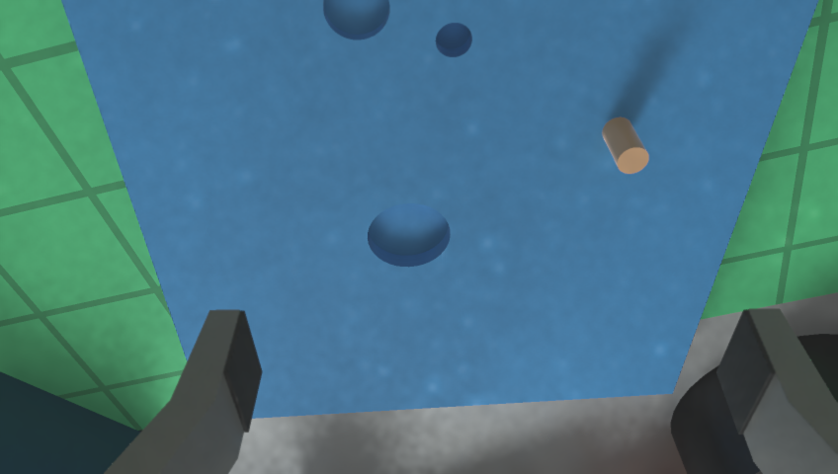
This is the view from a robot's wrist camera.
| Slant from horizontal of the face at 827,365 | 90° |
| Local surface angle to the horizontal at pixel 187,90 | 0° |
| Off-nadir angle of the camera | 41° |
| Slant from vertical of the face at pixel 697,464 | 0° |
